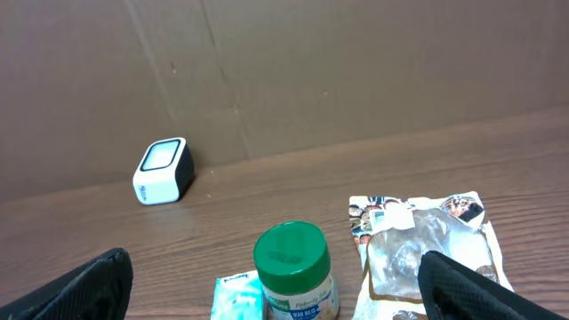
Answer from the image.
Prompt: What is the forward (approach-axis) distance from the jaw tips to the green-lidded jar? Use inches.
Response: 4.5 inches.

Prompt: What's the sideways correction so the jaws line up with the green-lidded jar? Use inches.
Response: Right: 0.3 inches.

